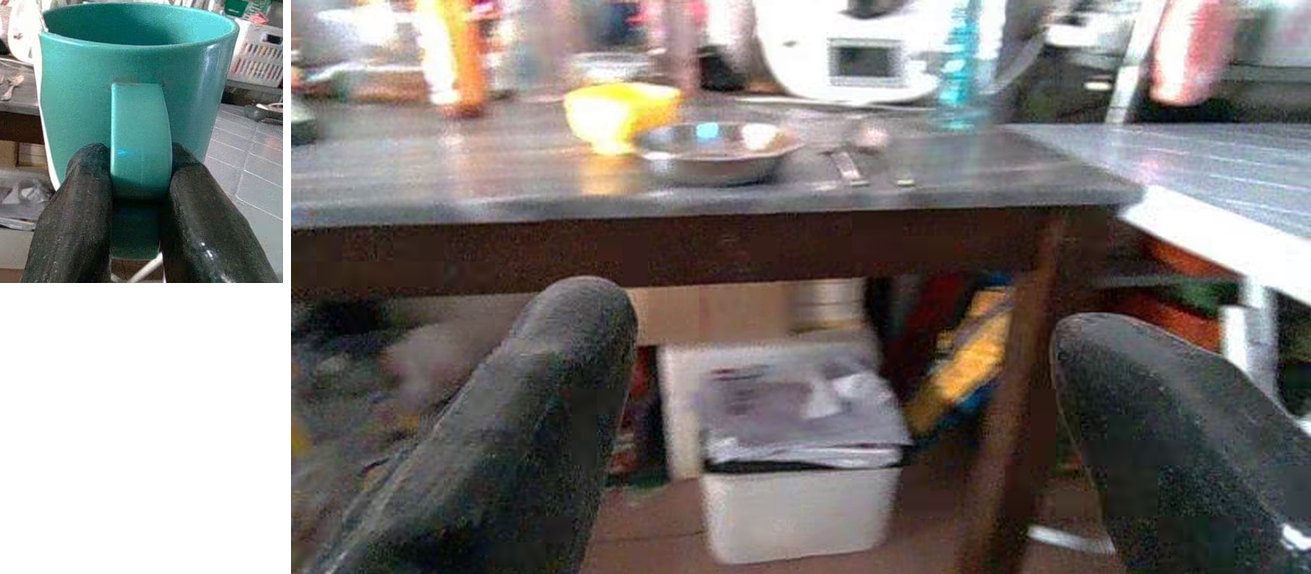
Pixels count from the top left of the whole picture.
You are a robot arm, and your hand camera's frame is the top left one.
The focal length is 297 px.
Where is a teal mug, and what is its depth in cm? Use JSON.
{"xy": [137, 83], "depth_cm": 8.6}
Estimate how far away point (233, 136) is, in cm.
67.2
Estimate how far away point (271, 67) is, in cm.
100.3
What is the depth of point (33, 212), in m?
1.026
